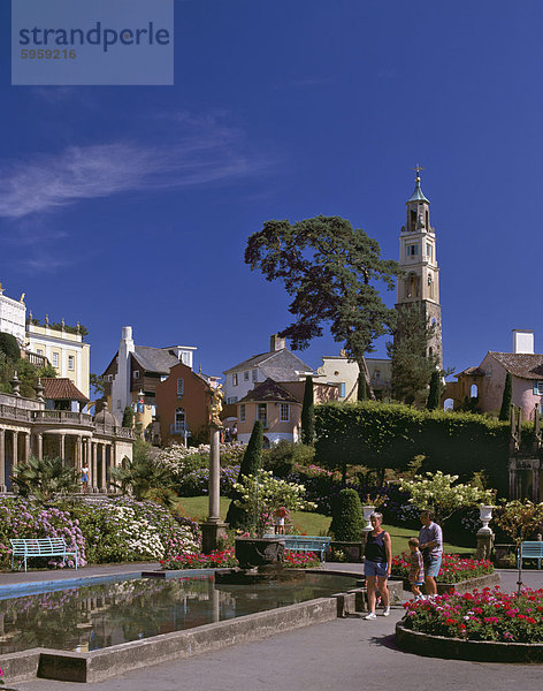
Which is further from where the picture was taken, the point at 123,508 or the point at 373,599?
the point at 123,508

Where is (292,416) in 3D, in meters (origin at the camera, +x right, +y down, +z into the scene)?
(1.67, 5.54, 70.56)

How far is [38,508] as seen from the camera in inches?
1033

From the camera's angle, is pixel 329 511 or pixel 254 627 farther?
pixel 329 511

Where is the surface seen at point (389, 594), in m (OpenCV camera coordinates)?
(2.29, 4.83, 17.48)

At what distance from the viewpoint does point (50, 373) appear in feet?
242

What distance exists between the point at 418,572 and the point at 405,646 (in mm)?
4045

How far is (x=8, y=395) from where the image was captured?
180 ft

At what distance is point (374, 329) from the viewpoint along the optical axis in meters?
64.8

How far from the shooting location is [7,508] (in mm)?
25641

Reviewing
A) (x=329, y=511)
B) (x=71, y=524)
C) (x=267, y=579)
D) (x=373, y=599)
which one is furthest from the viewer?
(x=329, y=511)

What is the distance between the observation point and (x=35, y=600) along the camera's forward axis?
17.3 metres

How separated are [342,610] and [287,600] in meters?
2.11

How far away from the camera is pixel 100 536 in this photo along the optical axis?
27.2 metres

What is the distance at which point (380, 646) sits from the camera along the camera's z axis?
42.0 ft

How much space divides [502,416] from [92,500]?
41.1m

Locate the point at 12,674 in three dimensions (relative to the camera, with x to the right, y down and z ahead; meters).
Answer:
(-2.88, 3.64, 9.98)

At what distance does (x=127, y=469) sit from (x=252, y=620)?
2488cm

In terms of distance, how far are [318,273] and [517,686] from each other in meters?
56.9

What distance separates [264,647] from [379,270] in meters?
57.0

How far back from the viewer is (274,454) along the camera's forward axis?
181 feet

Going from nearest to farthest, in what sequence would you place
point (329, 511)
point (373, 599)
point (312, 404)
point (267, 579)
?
point (373, 599) < point (267, 579) < point (329, 511) < point (312, 404)

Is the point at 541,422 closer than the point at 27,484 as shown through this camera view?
No
